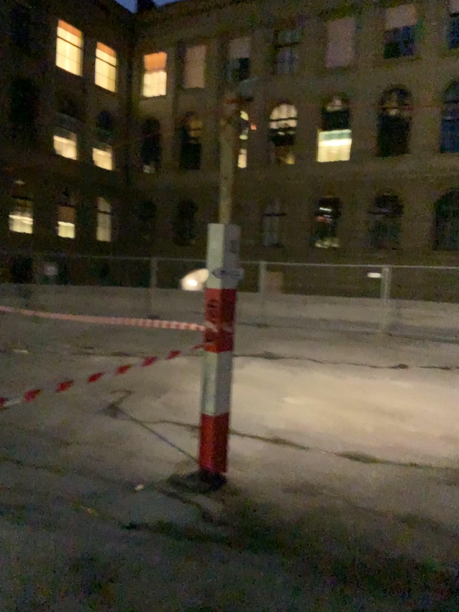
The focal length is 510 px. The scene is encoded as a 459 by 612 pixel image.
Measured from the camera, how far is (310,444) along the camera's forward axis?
4.80 meters

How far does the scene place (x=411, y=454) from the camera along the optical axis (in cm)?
458

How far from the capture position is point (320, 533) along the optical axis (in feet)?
10.6

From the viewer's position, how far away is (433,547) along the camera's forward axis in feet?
10.3

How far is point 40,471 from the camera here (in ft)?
13.4

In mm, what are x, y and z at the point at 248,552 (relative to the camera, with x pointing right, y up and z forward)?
(117, -1476, 2990)

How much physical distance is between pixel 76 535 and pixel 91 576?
44 centimetres

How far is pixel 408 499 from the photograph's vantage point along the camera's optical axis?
382cm

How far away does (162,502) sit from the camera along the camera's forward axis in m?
3.55

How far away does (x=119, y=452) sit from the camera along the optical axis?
4543 millimetres

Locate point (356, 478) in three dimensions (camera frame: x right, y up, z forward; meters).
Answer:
(1.04, -1.46, 4.17)

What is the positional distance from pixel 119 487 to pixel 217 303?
155cm

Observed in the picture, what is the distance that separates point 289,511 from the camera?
3.60 metres

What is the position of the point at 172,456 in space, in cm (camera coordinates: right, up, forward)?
(-50, -138, 451)

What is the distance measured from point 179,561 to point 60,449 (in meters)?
2.10
